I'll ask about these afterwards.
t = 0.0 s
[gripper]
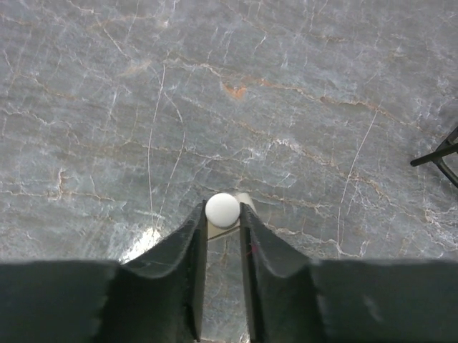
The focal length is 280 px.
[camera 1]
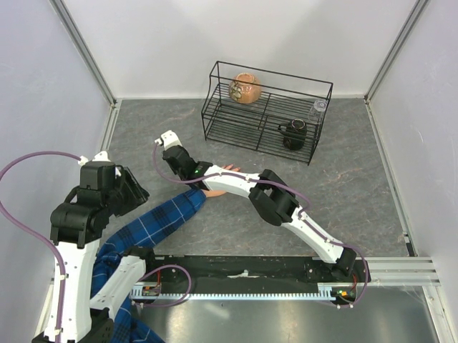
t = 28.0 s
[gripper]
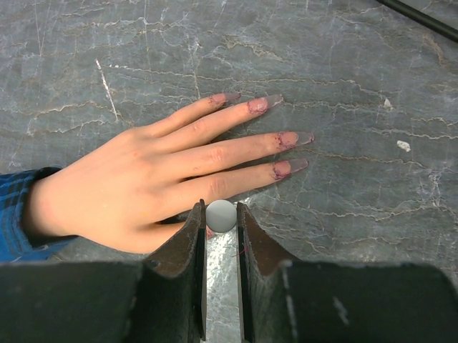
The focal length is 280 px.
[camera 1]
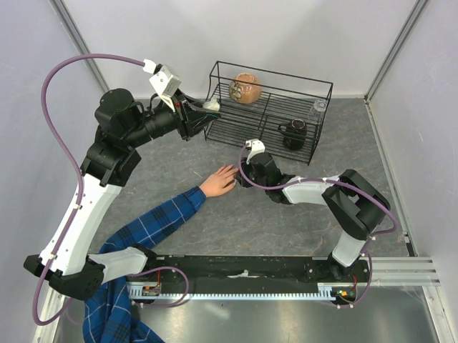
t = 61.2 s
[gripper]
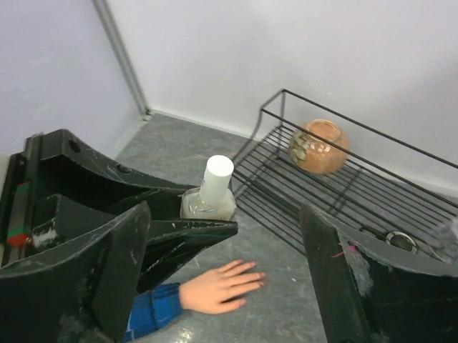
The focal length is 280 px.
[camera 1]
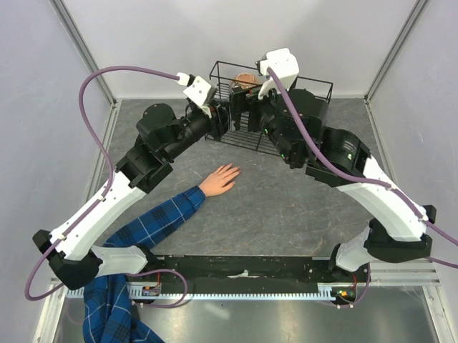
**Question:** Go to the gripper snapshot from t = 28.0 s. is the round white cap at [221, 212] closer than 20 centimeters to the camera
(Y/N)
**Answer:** Y

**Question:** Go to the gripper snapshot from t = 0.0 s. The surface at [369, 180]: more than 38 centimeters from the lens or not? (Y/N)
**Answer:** N

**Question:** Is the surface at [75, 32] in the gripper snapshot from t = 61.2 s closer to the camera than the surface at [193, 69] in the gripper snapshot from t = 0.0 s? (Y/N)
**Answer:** N

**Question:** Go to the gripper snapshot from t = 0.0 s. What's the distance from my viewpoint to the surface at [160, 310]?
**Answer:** approximately 5.5 centimeters

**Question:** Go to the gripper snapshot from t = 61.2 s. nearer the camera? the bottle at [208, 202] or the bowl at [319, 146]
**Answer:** the bottle

